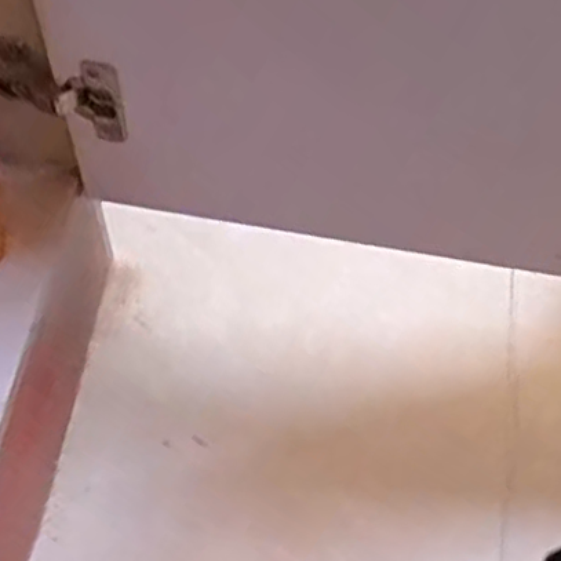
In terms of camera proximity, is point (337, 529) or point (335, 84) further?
point (337, 529)

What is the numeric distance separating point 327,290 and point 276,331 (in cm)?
5.7

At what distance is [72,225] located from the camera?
0.627 meters

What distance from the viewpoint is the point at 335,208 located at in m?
0.579

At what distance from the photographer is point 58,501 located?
600 millimetres

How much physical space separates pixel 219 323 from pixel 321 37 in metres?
0.271

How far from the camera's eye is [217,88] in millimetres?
520

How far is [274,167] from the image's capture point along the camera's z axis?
55.9 cm

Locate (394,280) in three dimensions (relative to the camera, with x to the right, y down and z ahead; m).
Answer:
(0.096, 0.002, 0.718)

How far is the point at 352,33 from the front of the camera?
1.612 feet

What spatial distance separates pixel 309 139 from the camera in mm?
546

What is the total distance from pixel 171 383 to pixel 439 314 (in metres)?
0.231

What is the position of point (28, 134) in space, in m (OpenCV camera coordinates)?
(-0.177, -0.101, 0.588)

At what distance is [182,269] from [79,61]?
9.58 inches

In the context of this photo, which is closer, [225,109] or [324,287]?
[225,109]

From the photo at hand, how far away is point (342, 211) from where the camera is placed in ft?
1.904

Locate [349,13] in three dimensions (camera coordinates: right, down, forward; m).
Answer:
(0.036, -0.144, 0.482)

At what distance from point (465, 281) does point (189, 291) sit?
0.234 meters

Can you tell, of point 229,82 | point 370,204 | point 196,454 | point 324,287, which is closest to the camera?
point 229,82

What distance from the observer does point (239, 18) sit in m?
0.484

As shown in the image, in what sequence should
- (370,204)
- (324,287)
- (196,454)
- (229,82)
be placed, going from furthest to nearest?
1. (324,287)
2. (196,454)
3. (370,204)
4. (229,82)

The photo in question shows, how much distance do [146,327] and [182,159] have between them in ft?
0.597

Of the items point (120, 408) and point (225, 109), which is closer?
point (225, 109)
